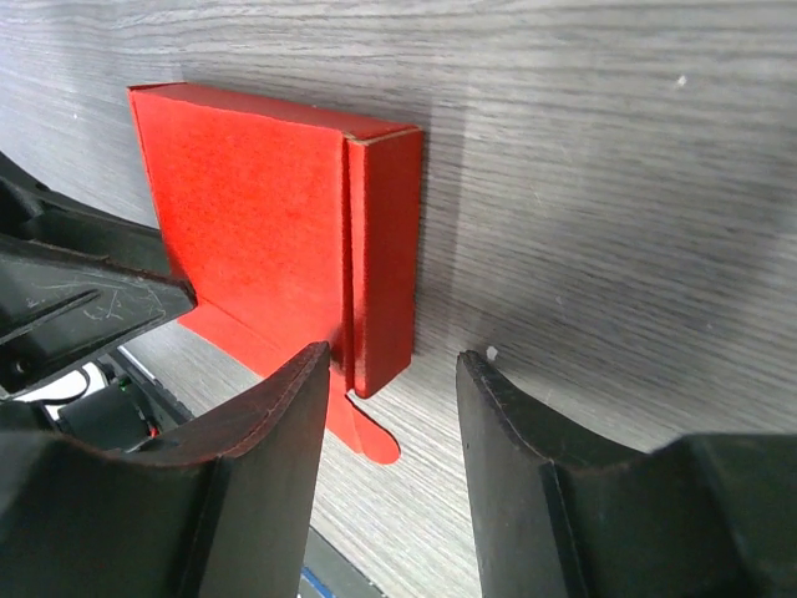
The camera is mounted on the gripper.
What's the left-right separation from the fingertips to the red box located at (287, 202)? A rough figure will do. Tell me briefly. -> Should be 0.03 m left.
How much approach distance remains between the fingertips and the red box? A rough figure will do. Tell me briefly. -> 0.03 m.
